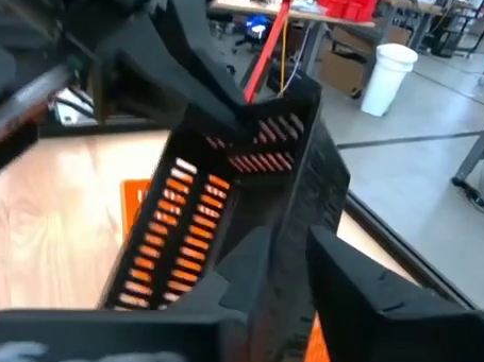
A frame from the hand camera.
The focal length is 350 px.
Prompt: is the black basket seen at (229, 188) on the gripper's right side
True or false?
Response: False

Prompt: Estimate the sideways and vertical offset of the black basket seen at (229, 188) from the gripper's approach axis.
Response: 2.6 cm to the left, 2.0 cm down

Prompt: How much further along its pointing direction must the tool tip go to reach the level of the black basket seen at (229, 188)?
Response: 9.4 cm

